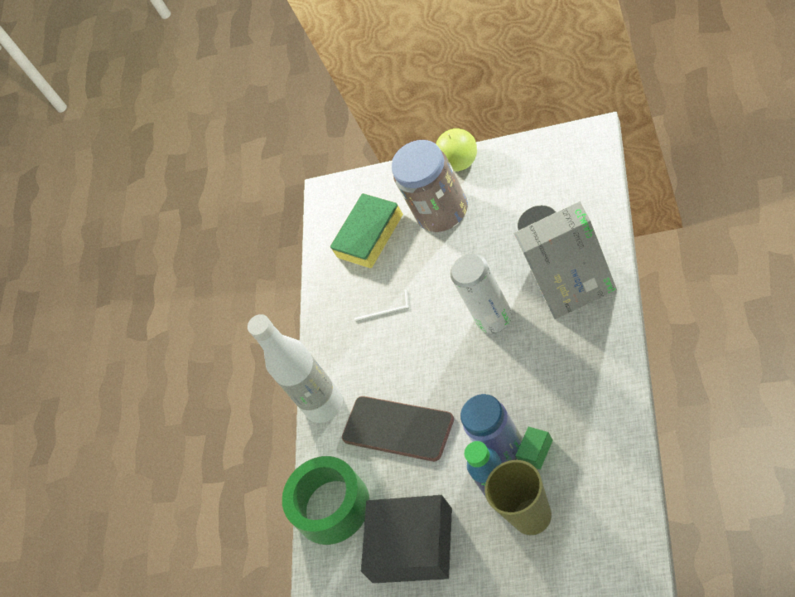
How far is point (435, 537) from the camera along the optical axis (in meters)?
1.774

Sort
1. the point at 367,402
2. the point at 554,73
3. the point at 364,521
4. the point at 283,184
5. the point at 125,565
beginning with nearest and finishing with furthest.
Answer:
the point at 364,521 → the point at 367,402 → the point at 554,73 → the point at 125,565 → the point at 283,184

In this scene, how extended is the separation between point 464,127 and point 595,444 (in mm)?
965

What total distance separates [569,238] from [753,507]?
3.209ft

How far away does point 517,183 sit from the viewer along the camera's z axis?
6.822 ft

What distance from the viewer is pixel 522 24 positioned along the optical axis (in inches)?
94.26

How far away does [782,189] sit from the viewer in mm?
2877

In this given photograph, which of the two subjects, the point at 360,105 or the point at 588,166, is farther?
the point at 360,105

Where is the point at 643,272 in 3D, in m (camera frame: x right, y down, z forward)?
(0.508, -0.054, 2.885)

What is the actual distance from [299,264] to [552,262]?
4.691 feet

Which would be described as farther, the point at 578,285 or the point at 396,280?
the point at 396,280

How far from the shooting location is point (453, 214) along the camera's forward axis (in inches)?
80.72

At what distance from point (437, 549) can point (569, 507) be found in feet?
0.583

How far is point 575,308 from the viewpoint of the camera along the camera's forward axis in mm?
1931

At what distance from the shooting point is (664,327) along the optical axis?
2.802 m

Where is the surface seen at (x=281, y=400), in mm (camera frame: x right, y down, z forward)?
(-250, 221, 3016)

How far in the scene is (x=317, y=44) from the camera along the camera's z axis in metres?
2.431
